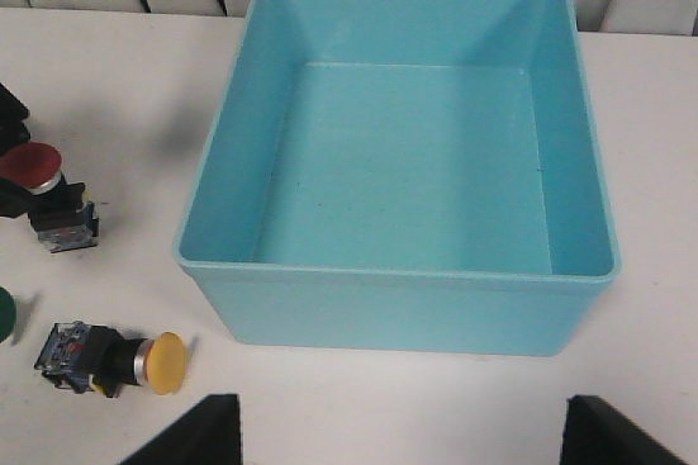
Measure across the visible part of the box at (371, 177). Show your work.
True size ≈ 23.4 cm
Opposite edges: (199, 177), (601, 177)
Size in pixels = 601 − 199 = 402 px
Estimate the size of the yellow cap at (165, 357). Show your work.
True size ≈ 3.6 cm
Opposite edges: (165, 333), (165, 393)
Size in pixels = 393 − 333 = 60 px
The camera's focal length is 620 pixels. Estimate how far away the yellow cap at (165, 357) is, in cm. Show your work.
Distance from the camera = focal length × true size / size in pixels = 620 × 3.6 / 60 = 37.2 cm
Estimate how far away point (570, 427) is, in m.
0.111
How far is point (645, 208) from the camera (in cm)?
48.1
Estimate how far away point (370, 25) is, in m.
0.535
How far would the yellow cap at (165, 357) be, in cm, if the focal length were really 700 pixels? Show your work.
Distance from the camera = focal length × true size / size in pixels = 700 × 3.6 / 60 = 42.0 cm
